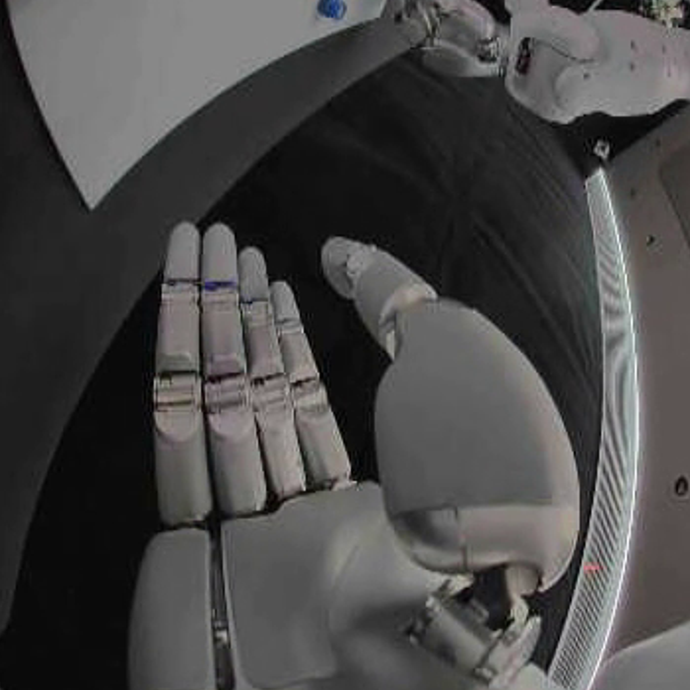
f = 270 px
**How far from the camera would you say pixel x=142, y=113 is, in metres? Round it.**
Approximately 0.10 m

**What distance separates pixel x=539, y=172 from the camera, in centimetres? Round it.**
Approximately 137 cm

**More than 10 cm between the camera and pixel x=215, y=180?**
Yes

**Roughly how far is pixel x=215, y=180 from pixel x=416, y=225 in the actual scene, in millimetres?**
Approximately 748 mm

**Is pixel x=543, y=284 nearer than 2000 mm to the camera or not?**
Yes

